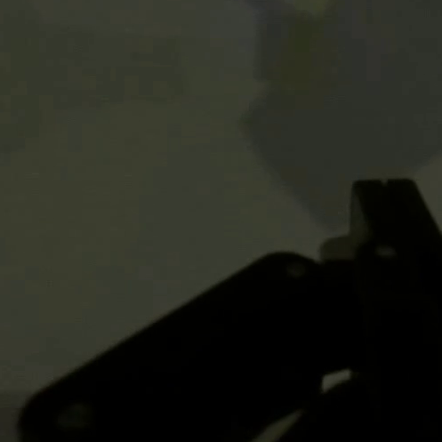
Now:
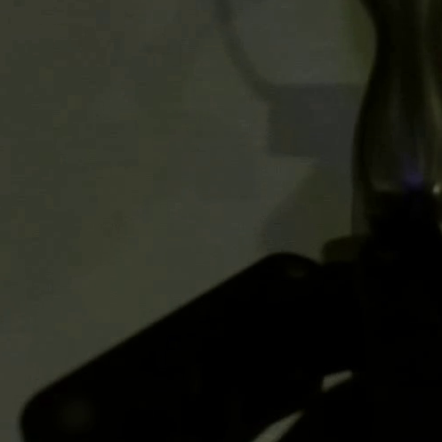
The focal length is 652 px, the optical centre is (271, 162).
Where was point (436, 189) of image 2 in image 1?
moved
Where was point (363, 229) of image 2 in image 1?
on the gripper
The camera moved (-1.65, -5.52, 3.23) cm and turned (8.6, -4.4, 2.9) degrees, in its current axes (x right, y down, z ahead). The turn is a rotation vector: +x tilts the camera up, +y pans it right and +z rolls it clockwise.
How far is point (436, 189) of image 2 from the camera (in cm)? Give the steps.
In image 1: it moved, so can't triangulate
Depth by eye ≈ 15.2 cm
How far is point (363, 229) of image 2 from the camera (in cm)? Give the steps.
In image 1: it moves with the camera, so can't triangulate
Depth by eye ≈ 14.9 cm
